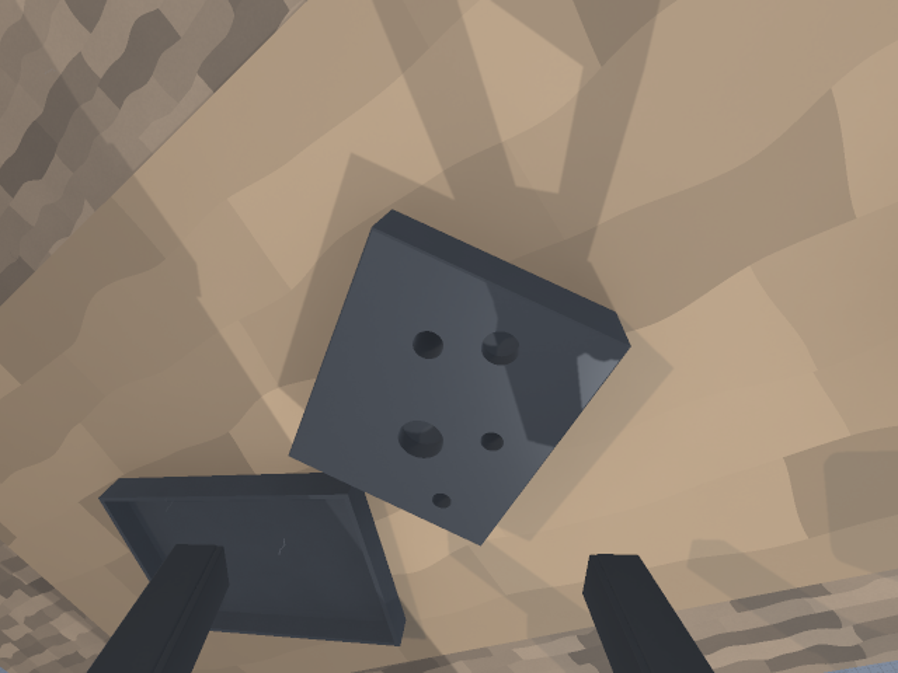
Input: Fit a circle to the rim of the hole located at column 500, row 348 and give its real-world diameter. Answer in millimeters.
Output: 9
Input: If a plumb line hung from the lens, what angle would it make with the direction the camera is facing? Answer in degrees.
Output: 27
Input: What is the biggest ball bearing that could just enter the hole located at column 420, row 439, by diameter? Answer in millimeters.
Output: 13
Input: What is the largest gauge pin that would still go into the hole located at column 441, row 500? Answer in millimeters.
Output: 6
